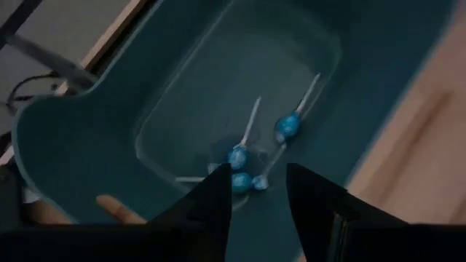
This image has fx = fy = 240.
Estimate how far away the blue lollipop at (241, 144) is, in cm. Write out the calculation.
Physical size ≈ 7.9 cm
Endpoints: (233, 169), (256, 100)
Apparent size = √((256 − 233)² + (169 − 100)²) = 73 px
Distance = focal length × physical size / apparent size = 240 × 7.9 / 73 = 26.0 cm
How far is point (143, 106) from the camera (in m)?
0.248
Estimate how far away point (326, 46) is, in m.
0.263
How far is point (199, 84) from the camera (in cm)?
25.8
